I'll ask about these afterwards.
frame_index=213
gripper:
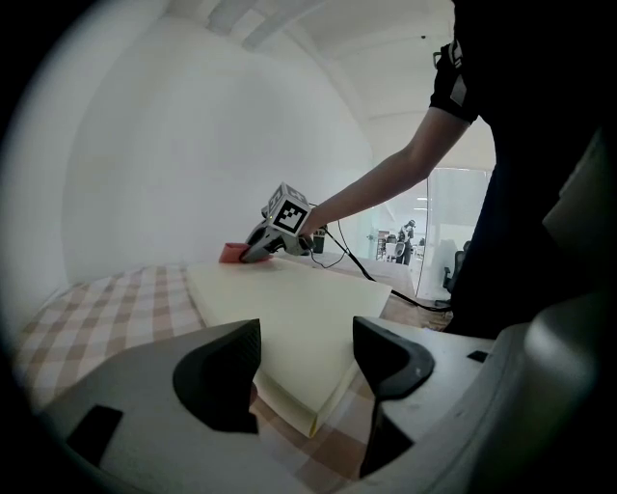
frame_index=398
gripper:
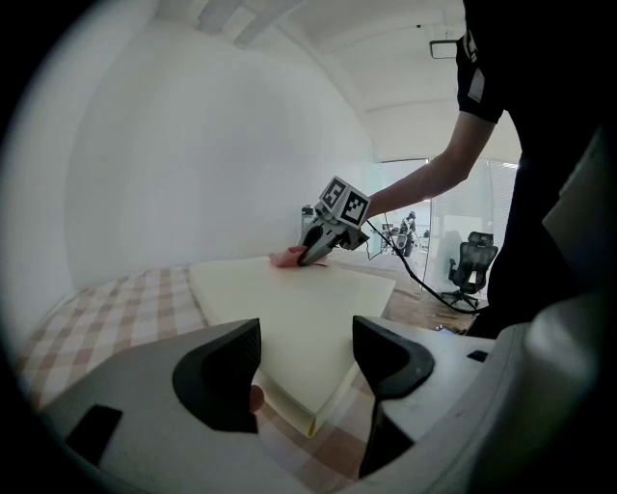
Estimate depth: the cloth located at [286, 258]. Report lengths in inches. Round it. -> roughly 12 inches
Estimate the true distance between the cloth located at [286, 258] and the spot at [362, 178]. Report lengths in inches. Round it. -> roughly 65 inches
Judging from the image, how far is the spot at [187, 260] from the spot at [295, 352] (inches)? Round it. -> roughly 21 inches
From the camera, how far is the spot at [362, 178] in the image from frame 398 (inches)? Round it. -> roughly 62 inches
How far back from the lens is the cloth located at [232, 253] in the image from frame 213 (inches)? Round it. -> roughly 12 inches
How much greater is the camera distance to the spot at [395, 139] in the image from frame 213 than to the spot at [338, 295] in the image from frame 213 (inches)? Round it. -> roughly 73 inches
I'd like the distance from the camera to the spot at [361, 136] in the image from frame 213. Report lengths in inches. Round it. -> roughly 57 inches
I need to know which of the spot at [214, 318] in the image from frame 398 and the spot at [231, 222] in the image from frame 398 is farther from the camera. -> the spot at [231, 222] in the image from frame 398
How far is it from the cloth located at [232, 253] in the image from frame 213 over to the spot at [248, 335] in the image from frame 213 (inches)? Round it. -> roughly 11 inches
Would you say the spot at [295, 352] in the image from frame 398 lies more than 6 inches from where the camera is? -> no
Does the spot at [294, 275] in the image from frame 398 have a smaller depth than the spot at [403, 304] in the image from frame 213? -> yes
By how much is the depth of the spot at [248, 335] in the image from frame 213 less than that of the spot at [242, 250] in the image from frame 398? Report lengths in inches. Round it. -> 21 inches
